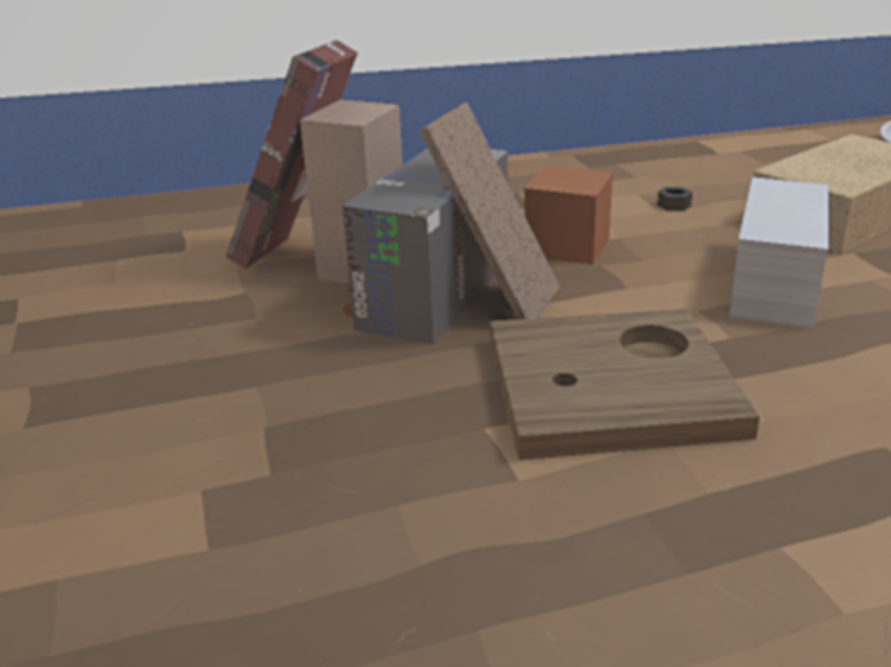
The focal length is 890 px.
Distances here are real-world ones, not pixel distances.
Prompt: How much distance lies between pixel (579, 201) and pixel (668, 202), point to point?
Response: 10.5 cm

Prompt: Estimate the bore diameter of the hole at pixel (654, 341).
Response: 3.0 cm

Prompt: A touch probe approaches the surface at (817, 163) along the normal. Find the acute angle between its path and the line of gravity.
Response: 0°

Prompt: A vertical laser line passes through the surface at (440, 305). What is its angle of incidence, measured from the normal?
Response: 90°

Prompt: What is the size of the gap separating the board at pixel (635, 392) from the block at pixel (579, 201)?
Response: 7.8 cm

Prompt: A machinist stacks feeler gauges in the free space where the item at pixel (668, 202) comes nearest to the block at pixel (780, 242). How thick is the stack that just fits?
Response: 6.0 cm

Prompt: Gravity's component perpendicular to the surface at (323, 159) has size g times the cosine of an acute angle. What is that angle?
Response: 90°

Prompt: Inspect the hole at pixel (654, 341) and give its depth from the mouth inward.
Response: 0.9 cm

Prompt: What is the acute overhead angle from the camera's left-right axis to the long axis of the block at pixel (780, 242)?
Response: 69°

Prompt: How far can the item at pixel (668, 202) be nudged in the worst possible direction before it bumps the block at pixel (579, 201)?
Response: 6.0 cm

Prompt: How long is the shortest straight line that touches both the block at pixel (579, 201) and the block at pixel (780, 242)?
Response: 7.7 cm

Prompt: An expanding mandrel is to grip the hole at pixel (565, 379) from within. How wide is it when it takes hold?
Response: 1.1 cm

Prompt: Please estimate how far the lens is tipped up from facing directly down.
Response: 61°

